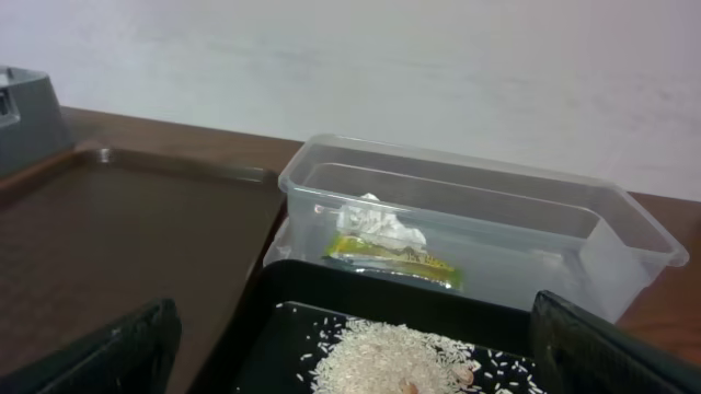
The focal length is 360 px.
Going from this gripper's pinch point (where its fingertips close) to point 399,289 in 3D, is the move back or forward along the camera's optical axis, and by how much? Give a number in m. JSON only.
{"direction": "forward", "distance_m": 0.194}

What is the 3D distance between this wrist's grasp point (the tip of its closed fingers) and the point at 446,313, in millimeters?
216

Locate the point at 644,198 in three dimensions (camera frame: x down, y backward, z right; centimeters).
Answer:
(0.5, -56.5, 47.8)

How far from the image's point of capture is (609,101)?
0.517 metres

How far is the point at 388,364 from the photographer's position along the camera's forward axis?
266 mm

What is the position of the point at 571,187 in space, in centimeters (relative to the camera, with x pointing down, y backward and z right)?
(-0.8, -36.1, 22.9)

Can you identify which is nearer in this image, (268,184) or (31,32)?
(268,184)

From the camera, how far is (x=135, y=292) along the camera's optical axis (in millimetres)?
303

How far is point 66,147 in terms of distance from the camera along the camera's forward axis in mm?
521

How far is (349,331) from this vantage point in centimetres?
29.2

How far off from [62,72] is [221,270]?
557 mm

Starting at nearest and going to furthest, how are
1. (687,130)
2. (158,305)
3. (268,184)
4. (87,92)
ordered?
(158,305) < (268,184) < (687,130) < (87,92)

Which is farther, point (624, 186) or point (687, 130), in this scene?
point (624, 186)

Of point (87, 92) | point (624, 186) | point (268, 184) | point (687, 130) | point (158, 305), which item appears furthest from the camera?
point (87, 92)

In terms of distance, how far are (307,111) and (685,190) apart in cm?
62.5

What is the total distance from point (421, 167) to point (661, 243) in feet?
0.683

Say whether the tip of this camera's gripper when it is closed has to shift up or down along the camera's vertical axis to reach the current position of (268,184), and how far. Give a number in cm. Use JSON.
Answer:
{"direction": "up", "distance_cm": 5.0}

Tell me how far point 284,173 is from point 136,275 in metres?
0.163

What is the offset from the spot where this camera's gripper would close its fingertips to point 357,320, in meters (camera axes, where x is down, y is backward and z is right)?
(0.071, -0.206, 0.009)

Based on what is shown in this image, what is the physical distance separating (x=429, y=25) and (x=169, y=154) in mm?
426

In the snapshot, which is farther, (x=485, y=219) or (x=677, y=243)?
(x=485, y=219)

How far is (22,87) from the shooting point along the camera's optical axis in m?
0.448

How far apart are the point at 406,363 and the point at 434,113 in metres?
0.403

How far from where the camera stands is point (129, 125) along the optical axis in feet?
1.988

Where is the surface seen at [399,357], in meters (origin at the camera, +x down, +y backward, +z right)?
(0.125, -0.274, 0.040)

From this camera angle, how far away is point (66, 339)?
0.260 metres

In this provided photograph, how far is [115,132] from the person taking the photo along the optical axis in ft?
1.884
